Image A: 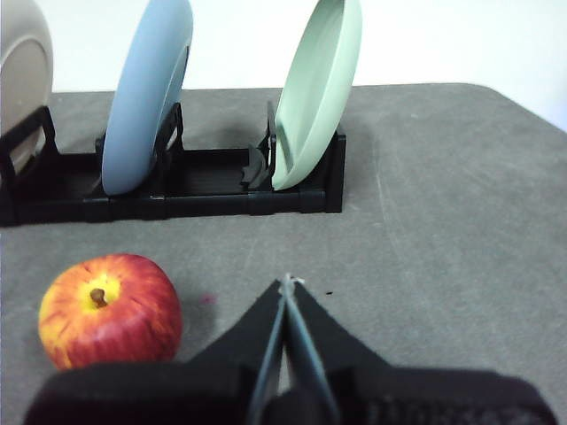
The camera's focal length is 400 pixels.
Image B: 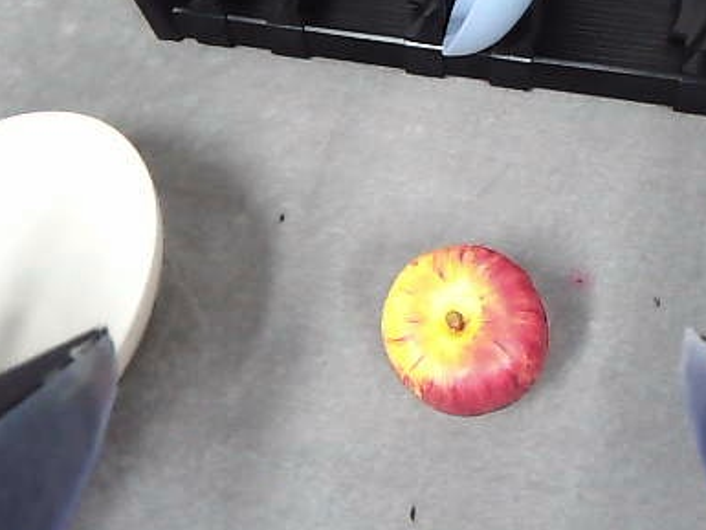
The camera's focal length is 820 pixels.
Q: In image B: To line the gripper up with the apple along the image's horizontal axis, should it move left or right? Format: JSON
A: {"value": "right"}
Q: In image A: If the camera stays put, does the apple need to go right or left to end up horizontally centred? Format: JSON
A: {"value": "right"}
